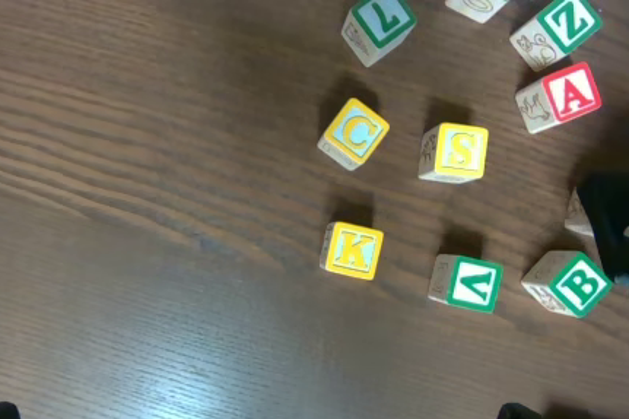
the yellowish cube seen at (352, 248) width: 3 centimetres.
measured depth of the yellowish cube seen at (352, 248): 29 centimetres.
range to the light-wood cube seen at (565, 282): 29 centimetres.
